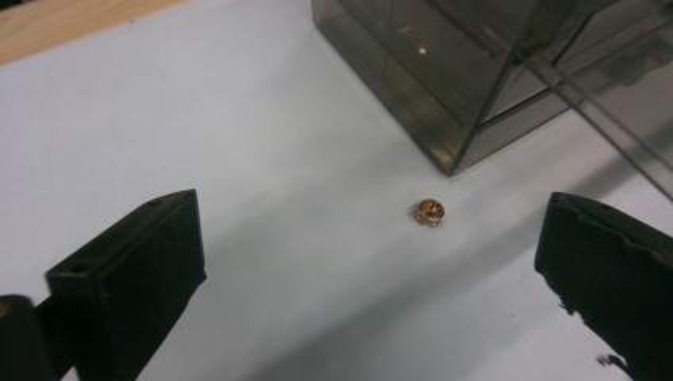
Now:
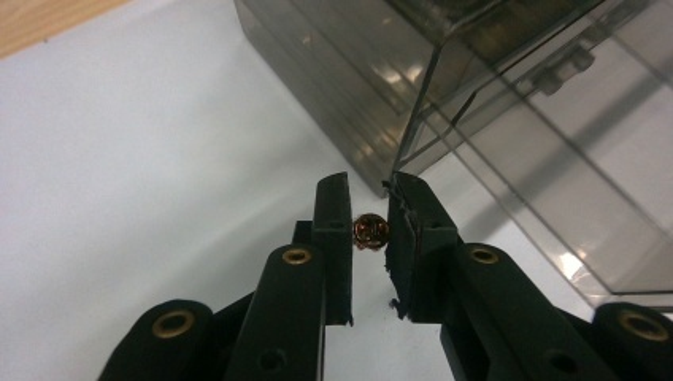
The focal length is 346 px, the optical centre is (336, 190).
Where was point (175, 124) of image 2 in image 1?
[241, 97]
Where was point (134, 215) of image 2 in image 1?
[194, 175]
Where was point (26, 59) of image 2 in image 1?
[112, 36]
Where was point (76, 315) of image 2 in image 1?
hidden
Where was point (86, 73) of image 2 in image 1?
[163, 49]
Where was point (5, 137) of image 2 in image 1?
[85, 99]
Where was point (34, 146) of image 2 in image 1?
[109, 108]
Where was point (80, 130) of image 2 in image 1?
[152, 97]
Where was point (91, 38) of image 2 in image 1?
[171, 21]
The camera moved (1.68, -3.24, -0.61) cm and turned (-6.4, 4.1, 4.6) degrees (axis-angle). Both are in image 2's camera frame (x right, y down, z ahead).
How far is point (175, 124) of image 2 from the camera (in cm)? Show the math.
Same point in image 1: (241, 97)
Lens distortion: small
With the camera's turn undone = (241, 97) rotated by (6.4, -4.1, -4.6) degrees = (200, 61)
Parallax in y = 61 - 124 = -63 px
Pixels from centre = 61 - 190 = -129 px
Depth = (focal length · move down - pixels from centre · move ahead) / parallax = (346 · (-3.24) - (-129) · (-0.61)) / (-63) = (-1121.04 - 78.69) / (-63) = -1199.73 / (-63) = 19.0 cm
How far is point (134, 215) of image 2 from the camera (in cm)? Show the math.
Same point in image 1: (194, 175)
Lens distortion: small
With the camera's turn undone = (194, 175) rotated by (6.4, -4.1, -4.6) degrees = (160, 148)
Parallax in y = 148 - 215 = -67 px
Pixels from centre = 148 - 190 = -42 px
Depth = (focal length · move down - pixels from centre · move ahead) / parallax = (346 · (-3.24) - (-42) · (-0.61)) / (-67) = (-1121.04 - 25.62) / (-67) = -1146.66 / (-67) = 17.1 cm
